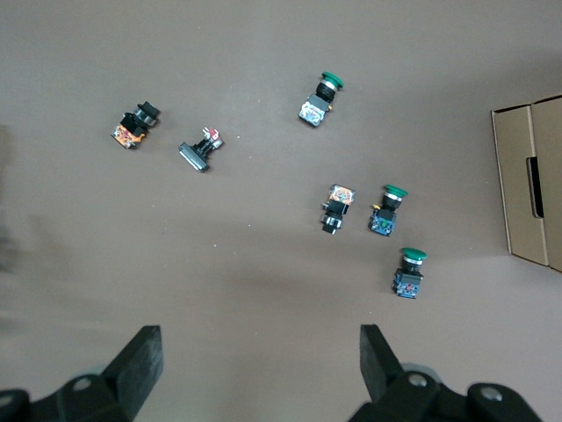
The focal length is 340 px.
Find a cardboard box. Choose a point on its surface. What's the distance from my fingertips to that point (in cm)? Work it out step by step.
Where the fingertips would meet: pixel (260, 336), depth ≈ 16.4 cm
Cardboard box: pixel (528, 129), depth ≈ 47.1 cm
Forward = object depth - fingertip depth = 47.1 - 16.4 = 30.7 cm
Right of the fingertips ≈ 35.4 cm
Down from the fingertips ≈ -17.5 cm
Straight-line distance = sqrt(forward^2 + right^2 + down^2) = sqrt(30.7^2 + 35.4^2 + (-17.5)^2) = 50.0 cm
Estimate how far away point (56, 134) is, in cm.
55.1
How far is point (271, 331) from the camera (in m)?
0.593
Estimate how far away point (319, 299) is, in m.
0.584
